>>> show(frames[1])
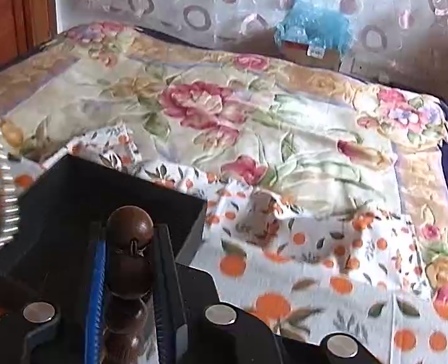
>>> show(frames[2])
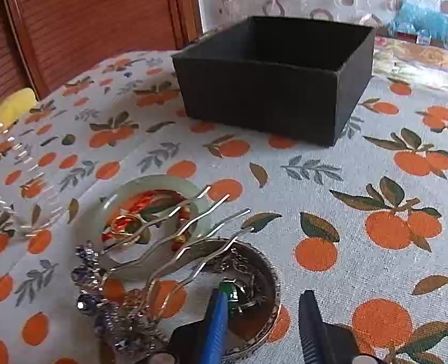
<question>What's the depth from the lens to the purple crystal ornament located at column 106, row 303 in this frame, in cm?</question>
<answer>roughly 14 cm</answer>
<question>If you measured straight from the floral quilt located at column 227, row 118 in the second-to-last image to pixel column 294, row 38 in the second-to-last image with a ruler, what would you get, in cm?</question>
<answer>roughly 99 cm</answer>
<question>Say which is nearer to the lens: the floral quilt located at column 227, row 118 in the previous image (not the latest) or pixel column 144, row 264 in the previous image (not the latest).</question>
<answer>pixel column 144, row 264 in the previous image (not the latest)</answer>
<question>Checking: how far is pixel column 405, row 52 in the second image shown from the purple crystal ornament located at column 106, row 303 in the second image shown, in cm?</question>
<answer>roughly 133 cm</answer>
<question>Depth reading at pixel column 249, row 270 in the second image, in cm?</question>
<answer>roughly 15 cm</answer>
